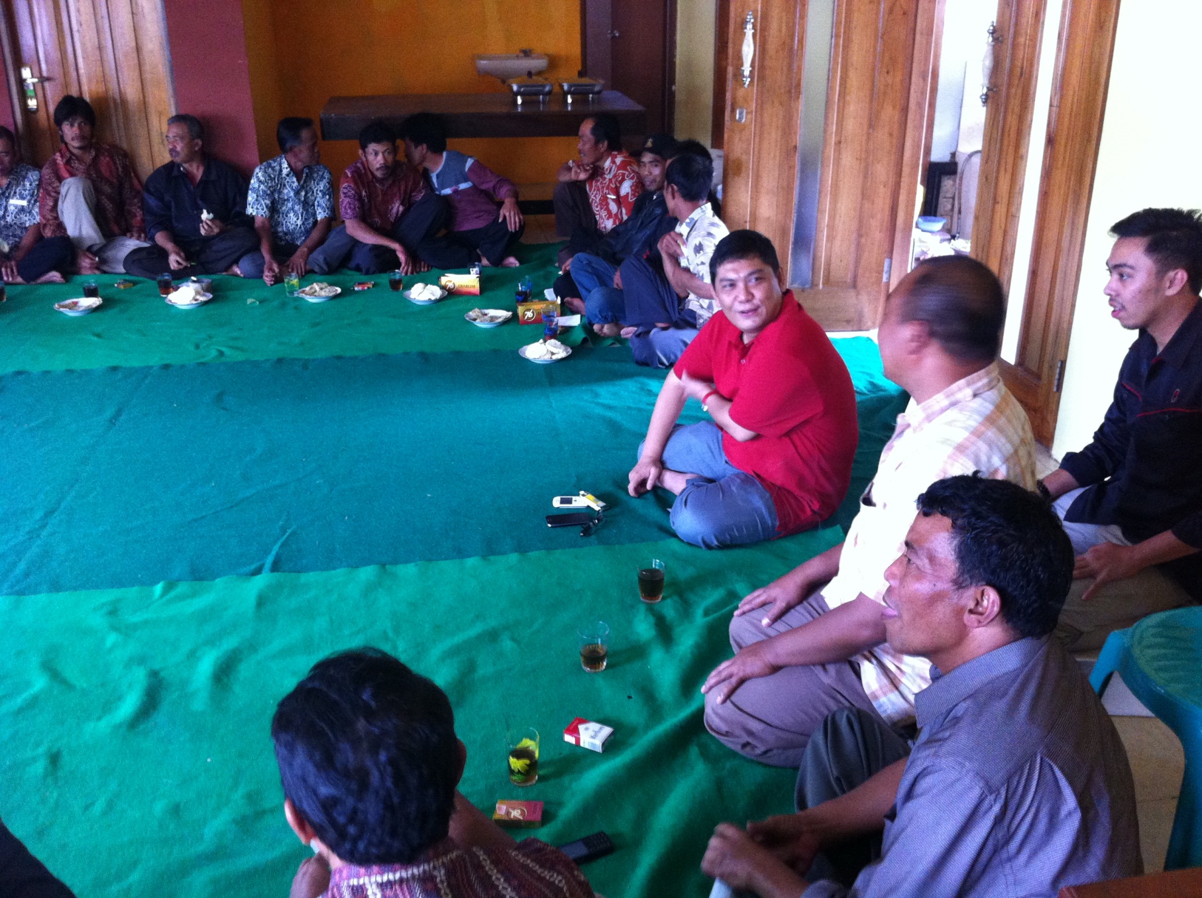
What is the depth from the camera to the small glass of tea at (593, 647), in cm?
271.0
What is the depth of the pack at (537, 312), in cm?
526.2
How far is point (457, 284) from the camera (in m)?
5.685
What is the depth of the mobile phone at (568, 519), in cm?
341.2
